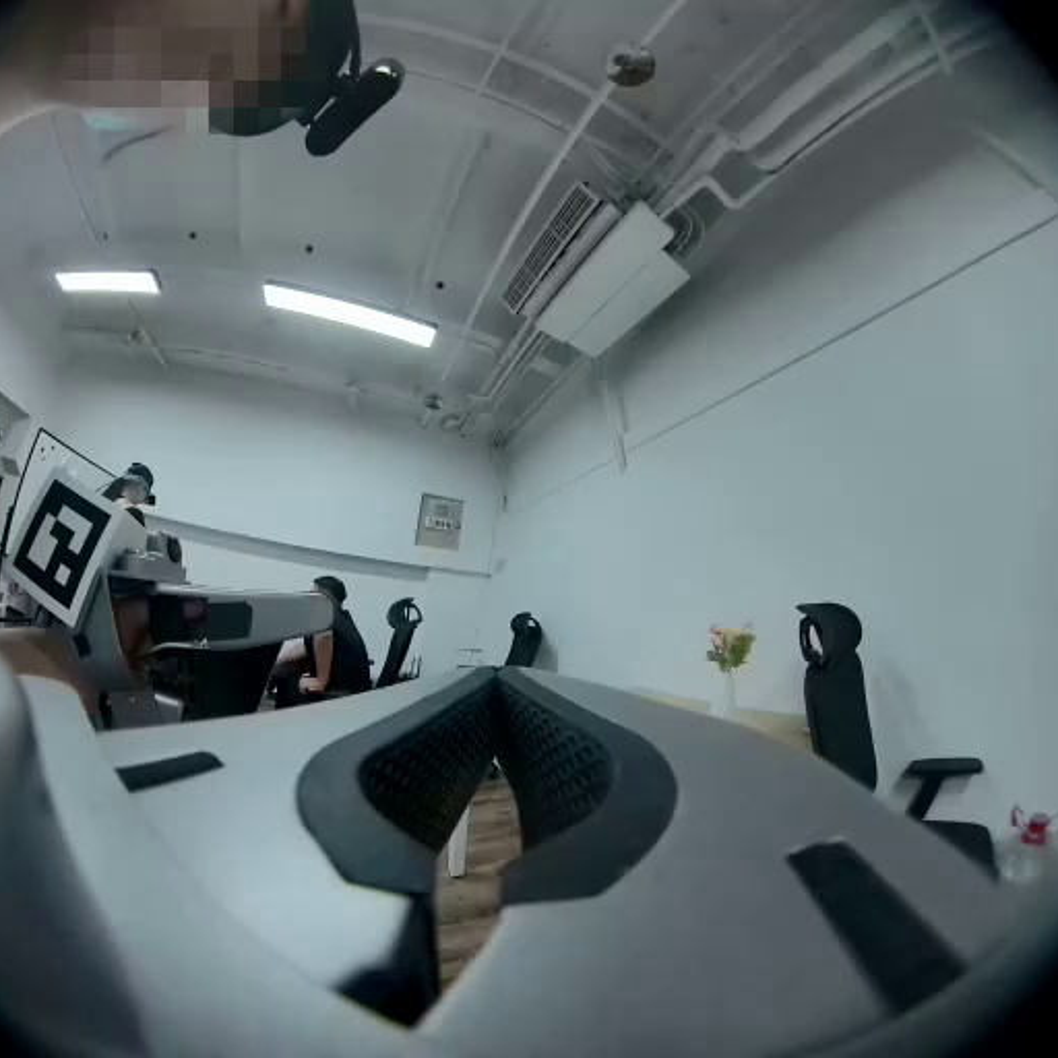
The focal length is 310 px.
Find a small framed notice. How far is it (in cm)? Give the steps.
Location: (443, 521)
Endpoints: (436, 548), (443, 497)
Apparent span = √((443 − 436)² + (548 − 497)²) = 51 px
Physical span ≈ 53.7 cm
Depth = focal length × physical span ÷ apparent span = 310 × 53.7 ÷ 51 = 326.4 cm
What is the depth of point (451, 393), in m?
3.009
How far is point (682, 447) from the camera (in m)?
1.487
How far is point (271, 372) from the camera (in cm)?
253.9
